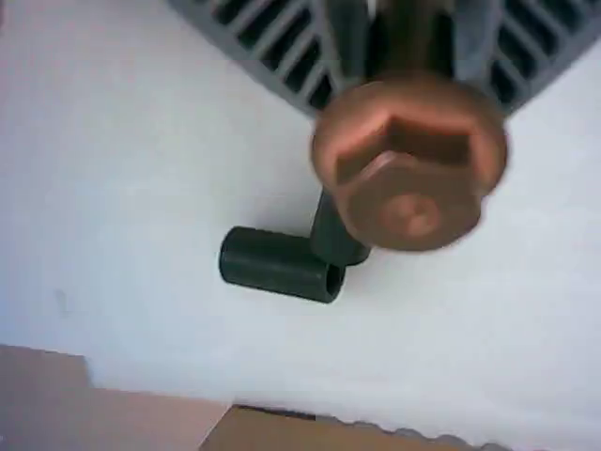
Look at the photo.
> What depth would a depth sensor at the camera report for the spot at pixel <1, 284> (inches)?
7.7
